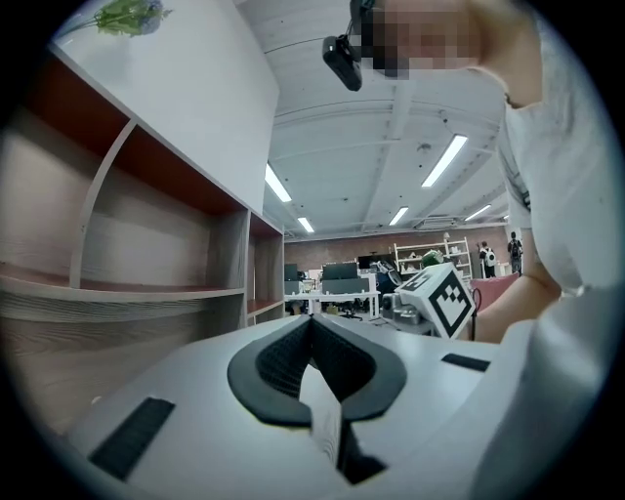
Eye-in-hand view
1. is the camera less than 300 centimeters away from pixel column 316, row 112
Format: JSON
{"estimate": true}
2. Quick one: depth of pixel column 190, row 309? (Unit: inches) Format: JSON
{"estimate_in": 10.8}
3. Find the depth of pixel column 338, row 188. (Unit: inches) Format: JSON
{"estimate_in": 119.5}
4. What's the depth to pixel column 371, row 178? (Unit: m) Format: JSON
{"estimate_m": 2.657}
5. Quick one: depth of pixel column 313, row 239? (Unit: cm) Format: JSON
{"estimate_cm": 495.4}
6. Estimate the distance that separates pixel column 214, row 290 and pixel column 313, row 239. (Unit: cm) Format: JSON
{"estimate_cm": 473.3}
